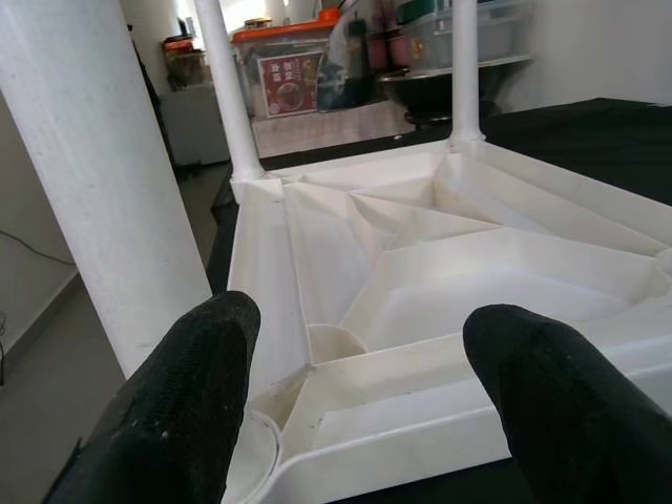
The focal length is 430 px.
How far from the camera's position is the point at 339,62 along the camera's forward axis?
4.084 feet

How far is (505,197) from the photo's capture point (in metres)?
0.444

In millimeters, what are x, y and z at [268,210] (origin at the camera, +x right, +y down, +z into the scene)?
(-79, -45, 463)

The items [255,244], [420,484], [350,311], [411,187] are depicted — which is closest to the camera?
[420,484]

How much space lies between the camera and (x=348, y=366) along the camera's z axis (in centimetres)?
20.8

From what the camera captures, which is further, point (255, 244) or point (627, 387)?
point (255, 244)

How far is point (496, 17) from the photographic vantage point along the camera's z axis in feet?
3.375

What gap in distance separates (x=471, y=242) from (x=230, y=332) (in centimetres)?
25.3

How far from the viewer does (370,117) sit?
1.306 meters

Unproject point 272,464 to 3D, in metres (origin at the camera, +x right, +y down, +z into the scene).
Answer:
(-0.025, 0.076, 0.153)

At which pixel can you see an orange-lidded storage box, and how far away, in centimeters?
(286,74), 123.2 centimeters

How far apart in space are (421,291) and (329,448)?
6.50 inches

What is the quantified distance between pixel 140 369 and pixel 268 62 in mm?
1282

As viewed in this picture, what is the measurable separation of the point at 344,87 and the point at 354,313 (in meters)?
1.122

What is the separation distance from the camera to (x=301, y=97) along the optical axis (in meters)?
1.263

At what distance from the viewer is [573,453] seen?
66mm

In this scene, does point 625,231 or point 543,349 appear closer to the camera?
point 543,349

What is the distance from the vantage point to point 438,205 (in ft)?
1.516
